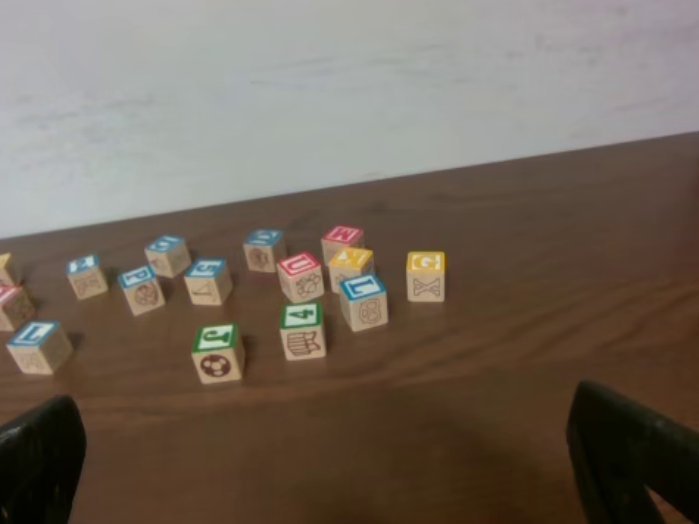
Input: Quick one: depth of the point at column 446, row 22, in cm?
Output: 55cm
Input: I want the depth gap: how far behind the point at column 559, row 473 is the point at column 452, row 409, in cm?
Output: 4cm
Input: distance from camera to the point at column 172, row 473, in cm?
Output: 28cm
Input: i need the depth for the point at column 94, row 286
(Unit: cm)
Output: 45cm
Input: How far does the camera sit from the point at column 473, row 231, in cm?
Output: 49cm
